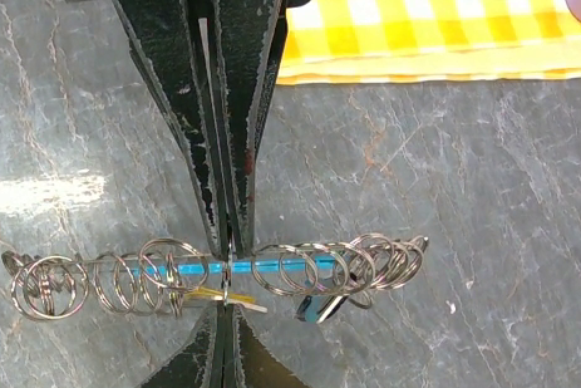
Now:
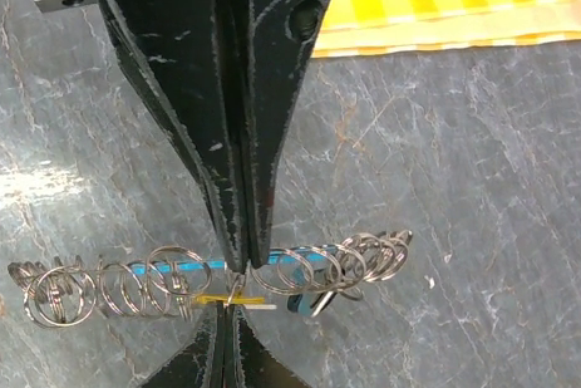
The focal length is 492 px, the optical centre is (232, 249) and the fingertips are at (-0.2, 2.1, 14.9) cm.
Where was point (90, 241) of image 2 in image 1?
[122, 249]
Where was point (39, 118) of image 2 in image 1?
[80, 128]
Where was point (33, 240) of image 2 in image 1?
[67, 245]
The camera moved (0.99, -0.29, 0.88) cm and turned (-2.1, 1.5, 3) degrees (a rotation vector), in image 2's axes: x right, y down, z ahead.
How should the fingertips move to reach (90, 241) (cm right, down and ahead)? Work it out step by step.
In image 1: (122, 249)
Lens distortion: small
Without the rotation = (122, 249) rotated by (2.1, -1.5, -3) degrees = (108, 237)
Parallax in x = 108 - 90 = 18 px
Pixels from centre = 108 - 232 = -124 px
Depth = (focal length × move right - pixels from centre × move ahead) / parallax = (492 × 0.99 - (-124) × 0.88) / 18 = (487.08 - (-109.12)) / 18 = 596.2 / 18 = 33.1 cm
Right of the camera = (x - centre x) × depth / focal length = (90 - 232) × 33.1 / 492 = -9.6 cm
Down from the camera = (y - centre y) × depth / focal length = (241 - 249) × 33.1 / 492 = -0.5 cm
Offset = (right, down, depth) - fingertips = (-9.6, -0.5, 33.1) - (-0.2, 2.1, 14.9) = (-9.4, -2.6, 18.2) cm
Is that point where the fingertips would close? no
